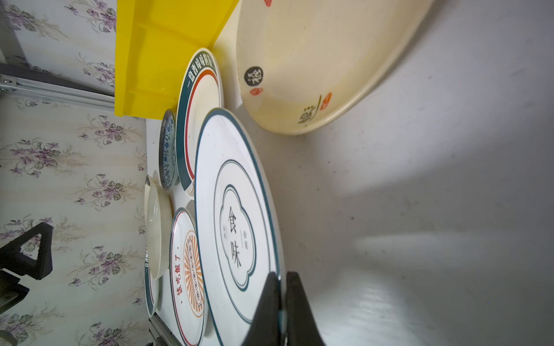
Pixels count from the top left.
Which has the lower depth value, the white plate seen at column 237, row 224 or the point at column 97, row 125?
white plate seen at column 237, row 224

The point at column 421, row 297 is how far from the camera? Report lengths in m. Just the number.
0.080

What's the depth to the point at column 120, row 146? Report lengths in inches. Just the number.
29.7

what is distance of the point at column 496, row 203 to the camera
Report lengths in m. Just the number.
0.065

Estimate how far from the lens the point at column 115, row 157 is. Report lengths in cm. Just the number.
73.5

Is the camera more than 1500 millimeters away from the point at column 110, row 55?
no

